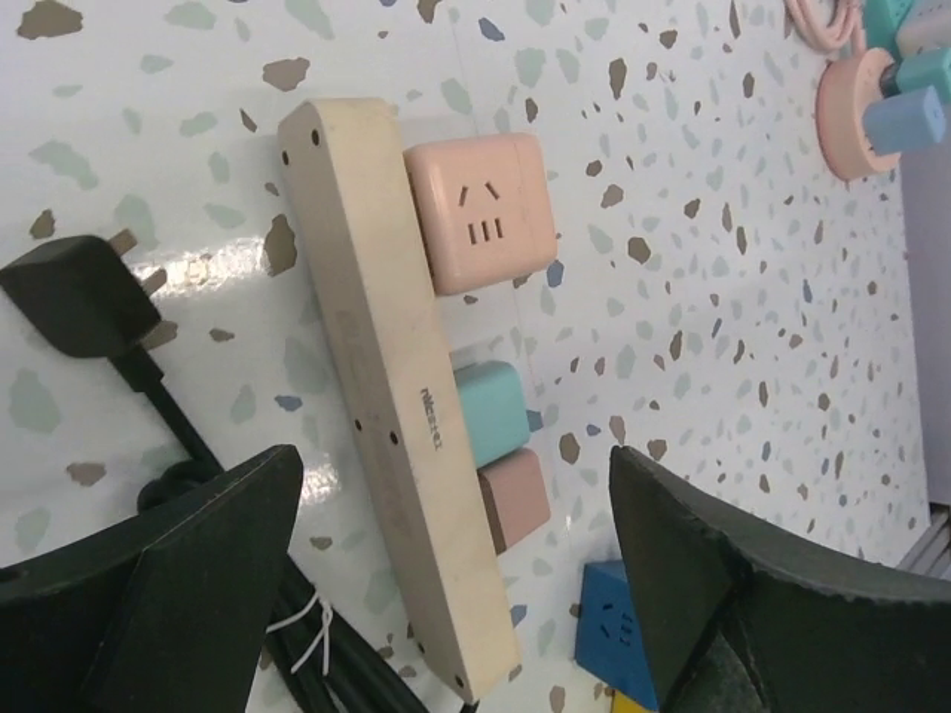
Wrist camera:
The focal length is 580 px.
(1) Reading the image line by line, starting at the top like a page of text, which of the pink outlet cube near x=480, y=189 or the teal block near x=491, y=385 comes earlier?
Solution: the pink outlet cube
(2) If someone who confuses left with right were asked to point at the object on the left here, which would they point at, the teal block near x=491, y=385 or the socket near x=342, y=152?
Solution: the teal block
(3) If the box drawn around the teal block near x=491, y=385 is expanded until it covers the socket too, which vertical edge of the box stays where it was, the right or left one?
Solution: right
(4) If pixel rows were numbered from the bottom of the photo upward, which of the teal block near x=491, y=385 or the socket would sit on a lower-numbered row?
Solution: the teal block
